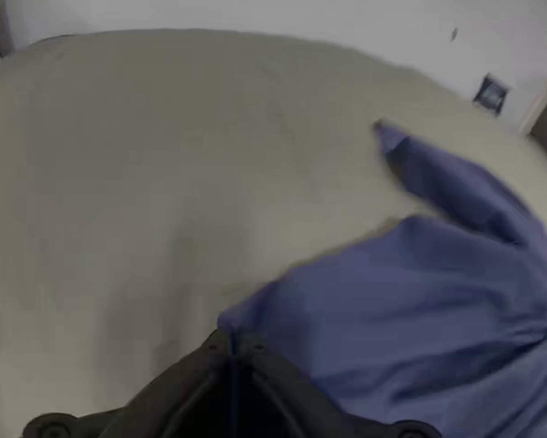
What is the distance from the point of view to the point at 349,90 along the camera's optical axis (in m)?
0.40

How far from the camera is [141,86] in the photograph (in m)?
0.30

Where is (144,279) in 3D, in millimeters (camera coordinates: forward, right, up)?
(138, -76, -37)

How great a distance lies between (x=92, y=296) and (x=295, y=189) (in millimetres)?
167

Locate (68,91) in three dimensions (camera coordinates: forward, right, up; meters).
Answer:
(0.282, -0.311, 0.205)

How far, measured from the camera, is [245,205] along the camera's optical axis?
18.9cm

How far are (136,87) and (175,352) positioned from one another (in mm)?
345

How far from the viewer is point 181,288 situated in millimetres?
140

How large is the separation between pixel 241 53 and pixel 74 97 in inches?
13.30

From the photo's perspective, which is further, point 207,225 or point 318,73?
point 318,73

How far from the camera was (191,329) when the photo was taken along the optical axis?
0.13m

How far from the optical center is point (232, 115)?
0.27 meters

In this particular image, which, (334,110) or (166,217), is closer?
(166,217)

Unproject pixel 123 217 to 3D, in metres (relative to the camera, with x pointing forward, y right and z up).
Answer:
(0.162, -0.105, 0.002)

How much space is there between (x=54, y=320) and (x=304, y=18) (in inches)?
33.96

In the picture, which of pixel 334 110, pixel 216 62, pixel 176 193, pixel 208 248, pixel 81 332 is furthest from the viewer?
pixel 216 62

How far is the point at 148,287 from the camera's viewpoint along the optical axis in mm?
136

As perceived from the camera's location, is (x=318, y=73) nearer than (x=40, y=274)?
No

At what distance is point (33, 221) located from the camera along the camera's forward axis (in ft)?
0.46

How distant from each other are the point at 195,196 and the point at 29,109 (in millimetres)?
339

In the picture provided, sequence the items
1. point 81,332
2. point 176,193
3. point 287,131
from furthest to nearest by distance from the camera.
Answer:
1. point 287,131
2. point 176,193
3. point 81,332

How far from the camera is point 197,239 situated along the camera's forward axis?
0.16 meters

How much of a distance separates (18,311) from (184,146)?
192 mm
